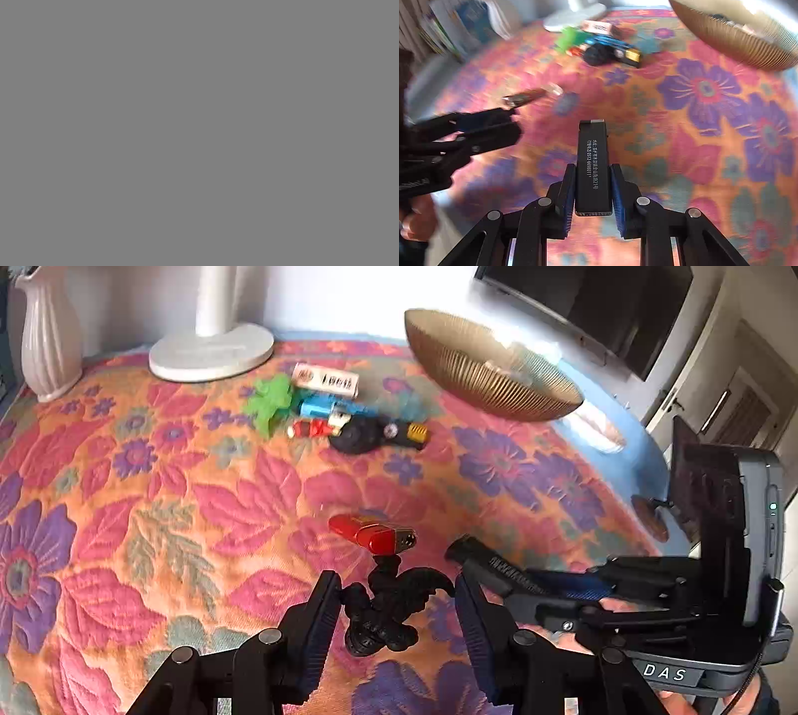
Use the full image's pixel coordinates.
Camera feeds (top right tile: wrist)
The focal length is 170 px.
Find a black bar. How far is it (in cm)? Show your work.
Pixel: (593, 164)
Opposite edges: (576, 168), (609, 167)
Apparent span = √((609 - 576)² + (168 - 167)²) = 33 px
Actual span ≈ 2.3 cm
Depth = focal length × actual span / apparent span = 170 × 2.3 / 33 = 11.8 cm
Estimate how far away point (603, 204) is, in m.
0.094
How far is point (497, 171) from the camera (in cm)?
15.5
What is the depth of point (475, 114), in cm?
14.2
